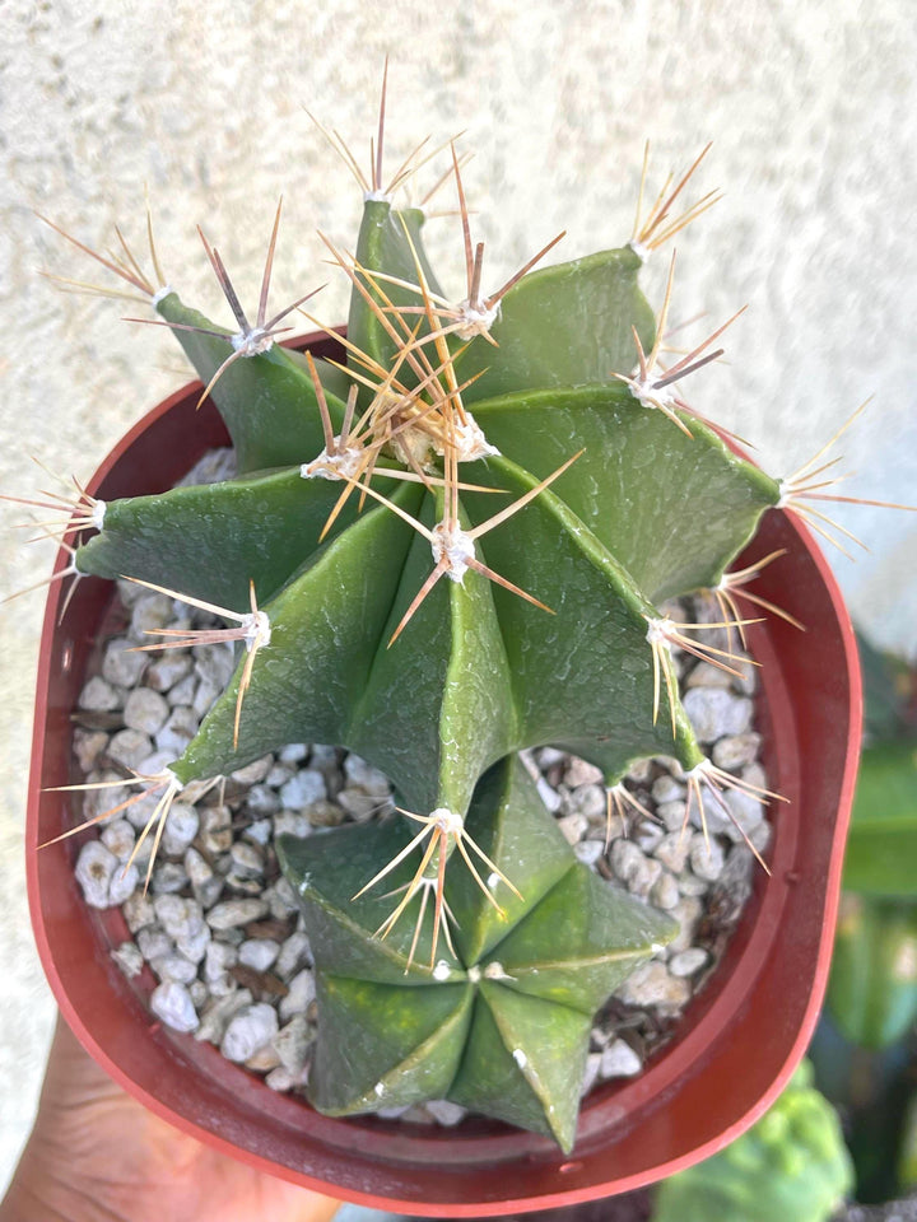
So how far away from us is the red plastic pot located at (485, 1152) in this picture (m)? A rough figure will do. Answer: That's 0.25 m.
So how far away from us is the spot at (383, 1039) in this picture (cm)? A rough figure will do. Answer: About 22 cm.
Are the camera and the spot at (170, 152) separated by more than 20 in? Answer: no
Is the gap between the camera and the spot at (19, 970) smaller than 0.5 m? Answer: yes
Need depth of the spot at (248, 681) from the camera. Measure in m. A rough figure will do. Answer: It's roughly 0.19 m from the lens.
